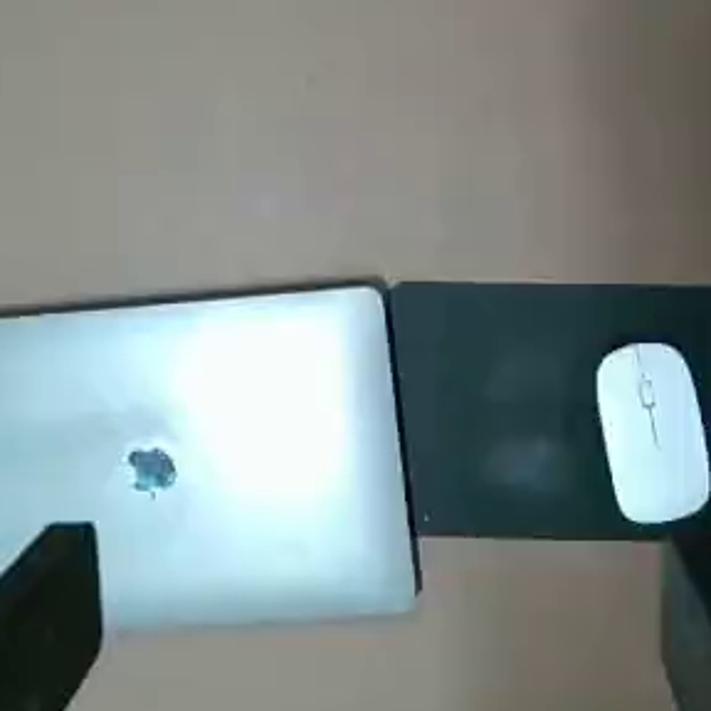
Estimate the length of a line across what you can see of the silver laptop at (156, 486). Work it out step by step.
True size ≈ 20.9 cm
Edge pixels: (141, 307), (169, 624)
Apparent size = √((169 - 141)² + (624 - 307)²) = 318 px
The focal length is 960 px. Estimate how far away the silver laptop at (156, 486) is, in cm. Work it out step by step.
Distance = focal length × true size / apparent size = 960 × 20.9 / 318 = 63.1 cm
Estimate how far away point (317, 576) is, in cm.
60.5
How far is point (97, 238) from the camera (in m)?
0.581
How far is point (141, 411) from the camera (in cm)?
58.9
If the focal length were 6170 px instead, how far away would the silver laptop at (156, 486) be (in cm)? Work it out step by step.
Distance = focal length × true size / apparent size = 6170 × 20.9 / 318 = 405.5 cm
